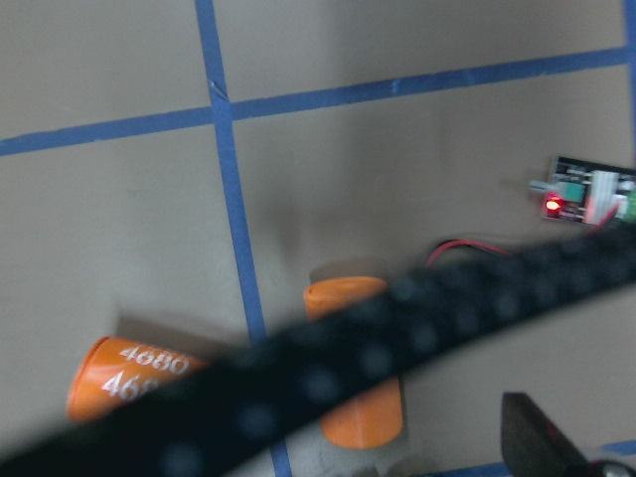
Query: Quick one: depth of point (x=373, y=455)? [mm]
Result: 285mm.
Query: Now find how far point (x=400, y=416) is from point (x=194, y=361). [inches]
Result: 5in.
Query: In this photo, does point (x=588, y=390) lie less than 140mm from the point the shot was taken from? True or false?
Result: False.
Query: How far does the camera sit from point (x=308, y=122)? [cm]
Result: 26cm.
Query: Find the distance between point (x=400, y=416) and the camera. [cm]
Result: 25cm.
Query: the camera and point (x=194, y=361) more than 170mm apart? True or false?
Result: True.
